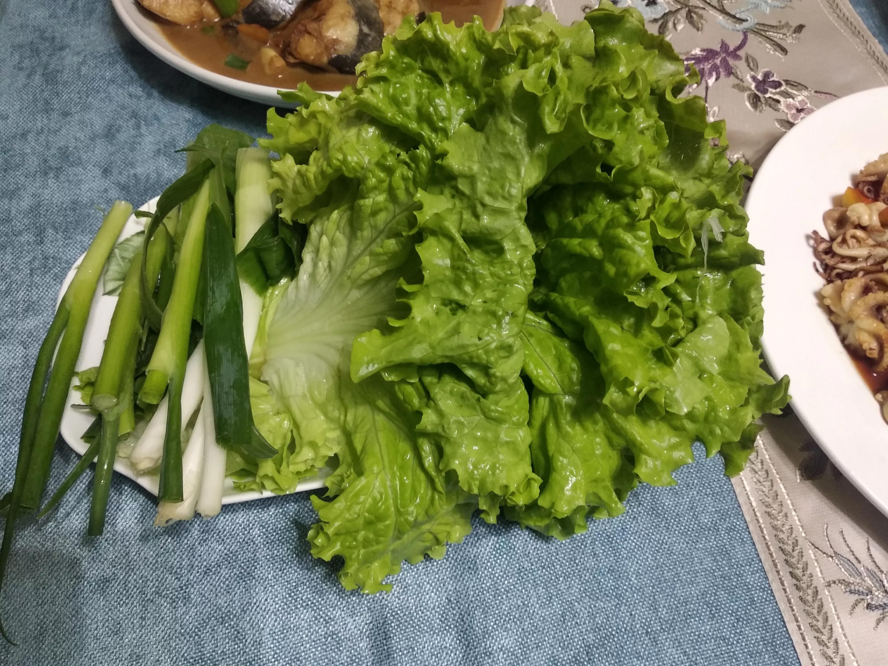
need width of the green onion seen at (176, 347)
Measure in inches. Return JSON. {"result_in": 0.6}
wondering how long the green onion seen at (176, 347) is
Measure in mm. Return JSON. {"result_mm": 153}
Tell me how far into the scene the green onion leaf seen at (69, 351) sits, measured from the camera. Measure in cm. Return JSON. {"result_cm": 33.1}
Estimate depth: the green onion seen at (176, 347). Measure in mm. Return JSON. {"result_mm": 320}
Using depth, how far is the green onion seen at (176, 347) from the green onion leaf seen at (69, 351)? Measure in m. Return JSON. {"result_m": 0.056}
